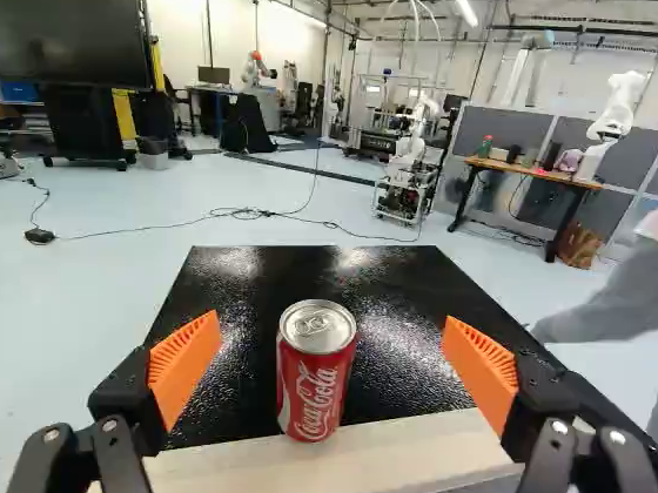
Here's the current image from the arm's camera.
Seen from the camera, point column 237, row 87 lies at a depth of 654.3 centimeters.
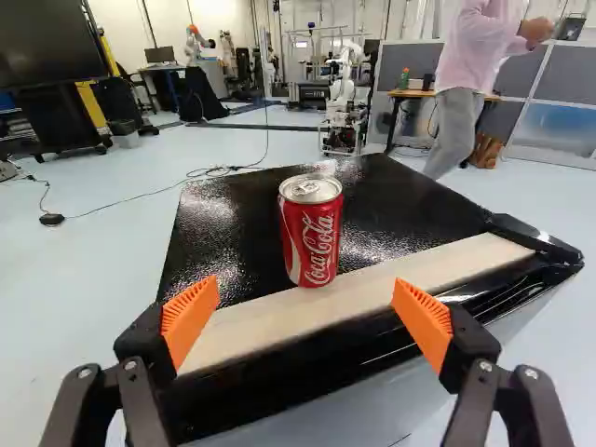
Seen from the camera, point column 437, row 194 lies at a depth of 40.2 centimeters.
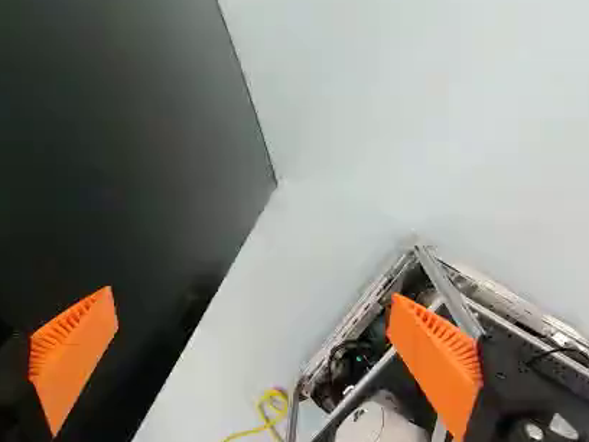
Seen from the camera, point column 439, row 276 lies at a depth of 62.4 centimeters.
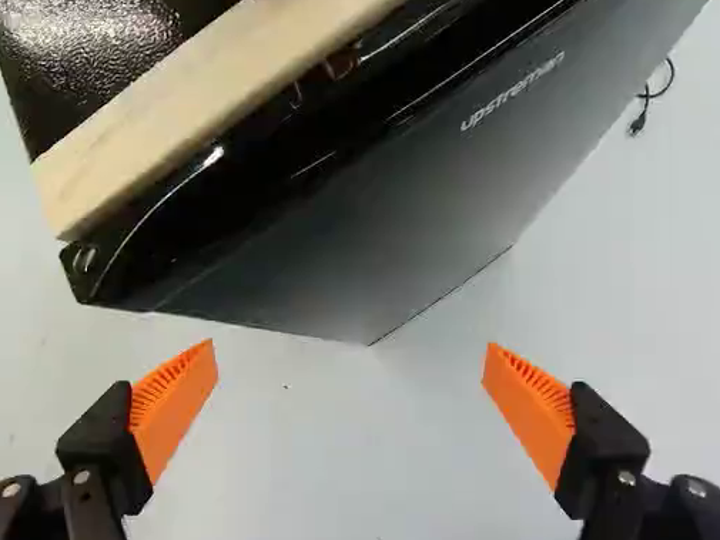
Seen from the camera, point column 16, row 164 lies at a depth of 126.6 centimeters.
